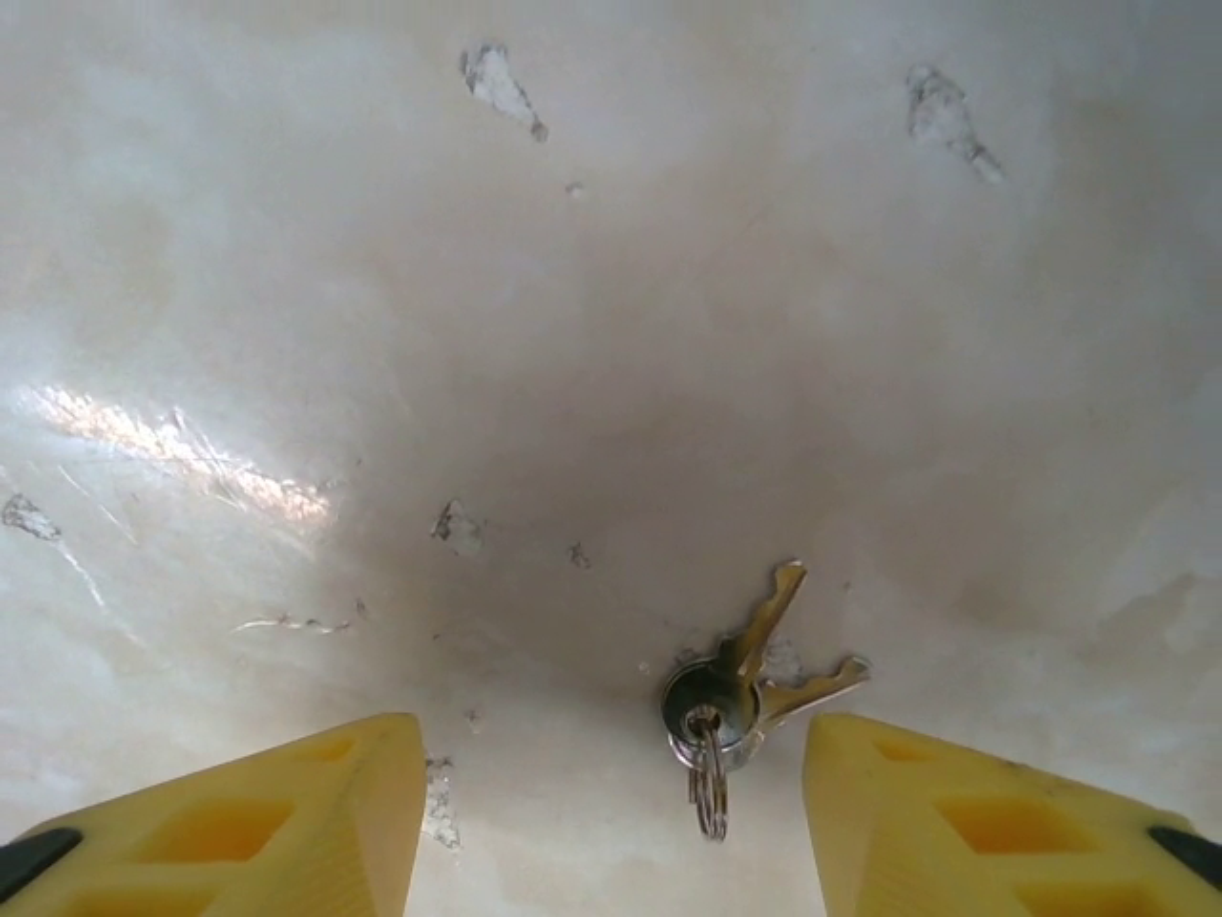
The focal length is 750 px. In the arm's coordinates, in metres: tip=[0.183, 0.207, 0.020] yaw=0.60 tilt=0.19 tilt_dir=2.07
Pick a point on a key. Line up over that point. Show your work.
Key: at (755, 669)
Where the gripper would land: (613, 688)
Gap right in the image ≈ 0.019 m
Gap up in the image ≈ 0.004 m
Image right, in the arm's axes = (cos(yaw), sin(yaw)) = (cos(0.60), sin(0.60)) = (0.825, 0.565)
Image up, in the arm's axes = (-sin(yaw), cos(yaw)) = (-0.565, 0.825)
Move = gap right * image right + gap up * image up = 0.019 * (0.825, 0.565) + 0.004 * (-0.565, 0.825) = (0.013, 0.014) m
Goal = tip + move = (0.183, 0.207) + (0.013, 0.014) = (0.196, 0.221) m
Distance to move = sqrt(0.013^2 + 0.014^2) = 0.019 m
Lined up before the move (within 0.02 m)? 0.019 < 0.02, so yes
